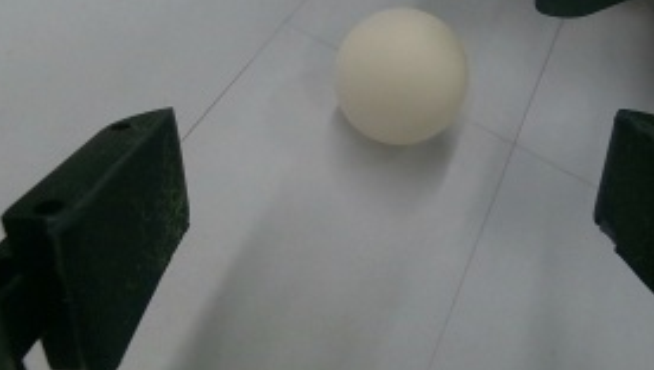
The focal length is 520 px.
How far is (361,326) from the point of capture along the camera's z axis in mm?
137

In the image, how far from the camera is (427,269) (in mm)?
148

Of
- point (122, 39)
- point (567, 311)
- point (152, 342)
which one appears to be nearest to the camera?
point (152, 342)

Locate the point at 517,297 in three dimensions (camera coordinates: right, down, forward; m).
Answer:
(0.056, 0.033, 0.148)

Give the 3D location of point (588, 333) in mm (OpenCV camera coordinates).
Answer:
(77, 44, 146)

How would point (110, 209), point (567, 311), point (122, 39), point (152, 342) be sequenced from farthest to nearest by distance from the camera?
point (122, 39), point (567, 311), point (152, 342), point (110, 209)

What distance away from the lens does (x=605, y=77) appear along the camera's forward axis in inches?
7.96

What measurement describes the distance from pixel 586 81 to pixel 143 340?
0.18 metres

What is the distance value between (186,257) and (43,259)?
0.242ft

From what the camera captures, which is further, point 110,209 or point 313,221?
point 313,221

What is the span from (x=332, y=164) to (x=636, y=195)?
0.301ft

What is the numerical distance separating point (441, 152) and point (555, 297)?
0.188ft

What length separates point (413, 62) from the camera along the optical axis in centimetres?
13.6

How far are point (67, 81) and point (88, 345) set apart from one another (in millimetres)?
112

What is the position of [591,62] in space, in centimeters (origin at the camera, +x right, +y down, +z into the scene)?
(10.9, -5.0, 20.5)

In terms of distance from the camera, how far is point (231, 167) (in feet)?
0.51

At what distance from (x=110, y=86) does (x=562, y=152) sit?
0.500 feet

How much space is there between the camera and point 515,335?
14.2 cm

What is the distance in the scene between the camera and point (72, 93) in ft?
0.52

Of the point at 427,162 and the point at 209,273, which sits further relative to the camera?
the point at 427,162

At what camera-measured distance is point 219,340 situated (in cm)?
13.0

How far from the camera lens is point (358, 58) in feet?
0.46

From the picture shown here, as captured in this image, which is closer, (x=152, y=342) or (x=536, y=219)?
(x=152, y=342)
